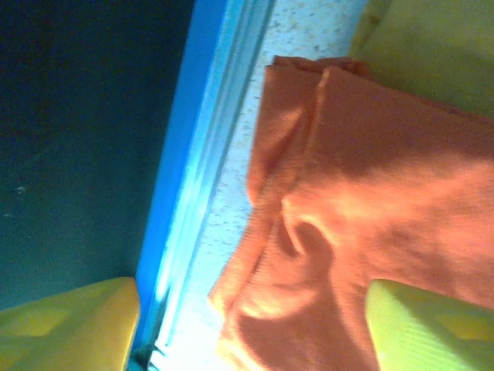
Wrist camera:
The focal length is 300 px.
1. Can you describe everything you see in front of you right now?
I'm looking at a folded or rumpled orange-red cloth lying on a pale, speckled surface, with a yellowish fabric-like item behind it at the upper right. A bright blue edge runs diagonally along the left, with a dark area beyond it. My two yellow-green gripper fingers show at the lower corners.
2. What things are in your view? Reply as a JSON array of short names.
["orange-red cloth", "yellowish fabric-like item", "blue edge", "dark area", "pale speckled surface", "yellow-green gripper fingers"]
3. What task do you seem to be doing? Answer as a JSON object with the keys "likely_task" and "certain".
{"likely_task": "handling or folding a cloth", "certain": false}
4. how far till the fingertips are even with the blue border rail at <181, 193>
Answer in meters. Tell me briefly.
0.163 m or so.
